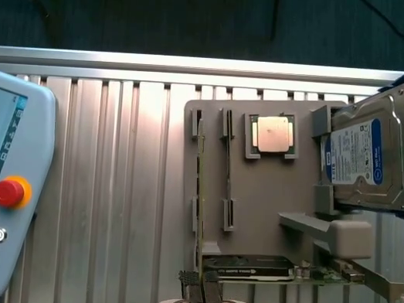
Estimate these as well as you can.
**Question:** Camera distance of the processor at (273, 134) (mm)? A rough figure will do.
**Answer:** Looks like 372 mm.

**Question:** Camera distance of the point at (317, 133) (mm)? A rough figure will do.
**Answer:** Looks like 379 mm.

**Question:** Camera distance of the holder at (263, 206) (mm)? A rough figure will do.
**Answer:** Looks like 375 mm.

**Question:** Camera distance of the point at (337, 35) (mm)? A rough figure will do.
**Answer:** Looks like 1352 mm.

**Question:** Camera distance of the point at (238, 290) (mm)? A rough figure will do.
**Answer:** Looks like 373 mm.

